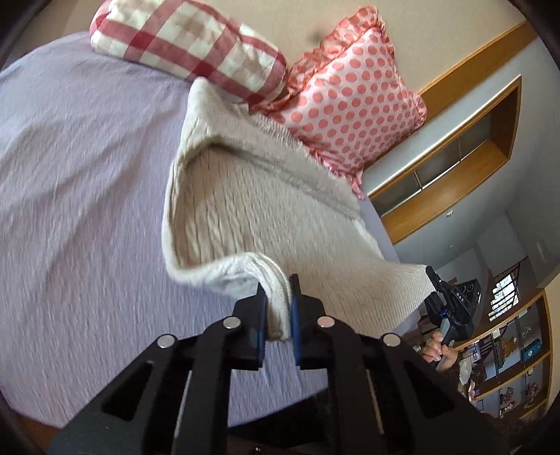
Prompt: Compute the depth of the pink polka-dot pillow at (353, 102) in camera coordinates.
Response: ~46.8 cm

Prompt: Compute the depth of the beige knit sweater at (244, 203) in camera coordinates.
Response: ~23.2 cm

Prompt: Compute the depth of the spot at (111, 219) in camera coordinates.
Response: ~11.9 cm

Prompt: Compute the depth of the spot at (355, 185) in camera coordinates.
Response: ~77.8 cm

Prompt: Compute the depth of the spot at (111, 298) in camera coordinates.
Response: ~9.6 cm

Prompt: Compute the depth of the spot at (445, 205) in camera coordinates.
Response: ~153.2 cm

